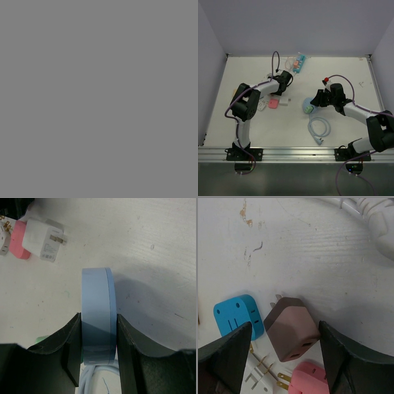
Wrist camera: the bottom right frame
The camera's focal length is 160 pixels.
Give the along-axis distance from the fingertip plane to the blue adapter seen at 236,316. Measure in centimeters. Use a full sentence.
The forward offset of the blue adapter seen at 236,316 from the gripper's fingertips along the approach axis is 2.7 cm.
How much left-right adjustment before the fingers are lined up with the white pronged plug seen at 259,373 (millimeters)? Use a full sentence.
The arm's lateral step to align the jaws with the white pronged plug seen at 259,373 is 34 mm to the left.
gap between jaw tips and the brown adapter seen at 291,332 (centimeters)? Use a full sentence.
Measured from the fingertips, the brown adapter seen at 291,332 is 2.2 cm away.
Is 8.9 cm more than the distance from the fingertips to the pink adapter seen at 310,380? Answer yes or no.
yes
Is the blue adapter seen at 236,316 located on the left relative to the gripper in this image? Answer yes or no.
yes
